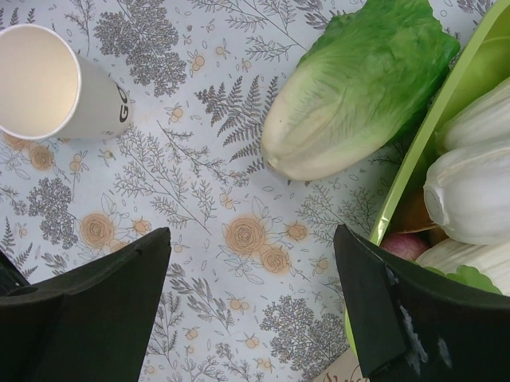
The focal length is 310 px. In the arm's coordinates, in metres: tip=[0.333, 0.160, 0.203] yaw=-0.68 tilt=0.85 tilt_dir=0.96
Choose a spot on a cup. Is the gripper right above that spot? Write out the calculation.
Cup: at (56, 95)
Spot straight below the gripper: (269, 208)
Offset right in the image ≈ -0.202 m
Offset up in the image ≈ 0.112 m
Image right, in the arm's axes = (cos(yaw), sin(yaw)) = (cos(-0.68), sin(-0.68)) = (0.778, -0.629)
Image up, in the arm's axes = (-sin(yaw), cos(yaw)) = (0.629, 0.778)
Move = offset right × image right + offset up × image up = -0.202 × (0.778, -0.629) + 0.112 × (0.629, 0.778) = (-0.087, 0.214) m
New position = tip + move = (0.333, 0.160) + (-0.087, 0.214) = (0.246, 0.374) m
Distance to move = √((-0.087)² + 0.214²) = 0.231 m
Lined up (within 0.02 m)? 0.231 ≥ 0.02, so no
